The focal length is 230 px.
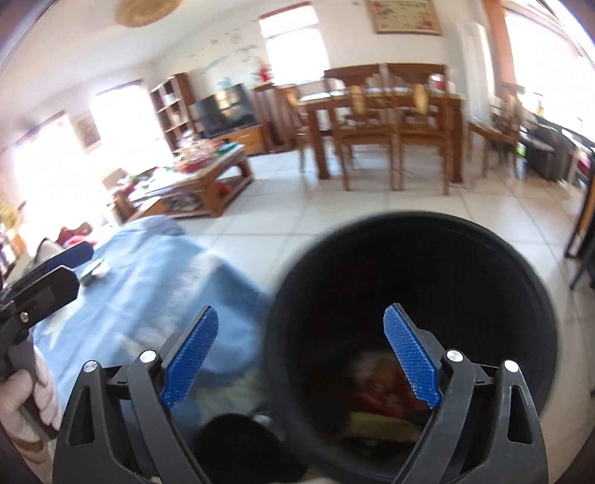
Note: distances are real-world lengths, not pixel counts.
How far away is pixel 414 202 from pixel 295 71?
2957 millimetres

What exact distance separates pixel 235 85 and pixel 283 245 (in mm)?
3059

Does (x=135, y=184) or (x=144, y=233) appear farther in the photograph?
(x=135, y=184)

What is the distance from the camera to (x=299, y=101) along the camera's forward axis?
1.775 metres

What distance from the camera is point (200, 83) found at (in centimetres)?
326.0

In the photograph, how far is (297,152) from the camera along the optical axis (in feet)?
10.116

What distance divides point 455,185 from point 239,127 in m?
3.303

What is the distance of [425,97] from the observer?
117.8 centimetres

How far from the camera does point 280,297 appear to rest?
225 mm

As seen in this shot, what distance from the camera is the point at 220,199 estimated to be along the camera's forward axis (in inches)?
84.26

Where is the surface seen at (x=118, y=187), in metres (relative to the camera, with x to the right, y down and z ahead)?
(-2.814, -0.996, 2.708)

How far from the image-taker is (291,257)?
1.427 metres

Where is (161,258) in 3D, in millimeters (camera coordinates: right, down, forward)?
(-214, 12, 315)

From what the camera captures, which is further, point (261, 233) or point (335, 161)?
point (335, 161)

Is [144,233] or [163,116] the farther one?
[163,116]

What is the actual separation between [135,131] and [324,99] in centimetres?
381.5

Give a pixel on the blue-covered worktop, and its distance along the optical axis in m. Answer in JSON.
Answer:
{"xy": [141, 282], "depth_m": 0.279}

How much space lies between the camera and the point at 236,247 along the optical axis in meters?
1.652
